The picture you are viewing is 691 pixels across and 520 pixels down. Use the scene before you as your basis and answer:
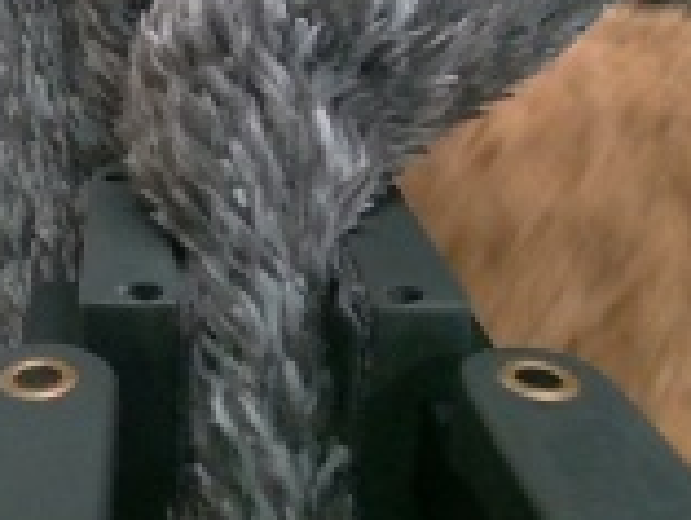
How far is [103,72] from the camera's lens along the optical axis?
0.395 feet

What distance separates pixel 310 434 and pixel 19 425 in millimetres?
28

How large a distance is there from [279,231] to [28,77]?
0.201 ft

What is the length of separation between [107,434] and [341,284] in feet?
0.099

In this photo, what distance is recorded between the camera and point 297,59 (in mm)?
95

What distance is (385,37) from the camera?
98mm

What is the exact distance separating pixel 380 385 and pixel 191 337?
18 mm

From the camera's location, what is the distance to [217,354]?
0.087 metres

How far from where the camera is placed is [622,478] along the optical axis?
70 mm

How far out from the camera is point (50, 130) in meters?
0.129

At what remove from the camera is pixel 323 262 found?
92 millimetres

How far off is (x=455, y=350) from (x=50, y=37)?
8.1cm

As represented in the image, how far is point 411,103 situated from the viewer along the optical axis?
0.335 feet

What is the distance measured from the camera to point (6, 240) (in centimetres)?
12.2

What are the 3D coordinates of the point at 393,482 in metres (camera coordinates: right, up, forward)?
(0.004, -0.020, 0.088)

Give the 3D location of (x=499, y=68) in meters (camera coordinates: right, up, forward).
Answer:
(0.016, 0.021, 0.107)

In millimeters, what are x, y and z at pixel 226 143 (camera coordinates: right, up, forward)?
(-12, 11, 92)
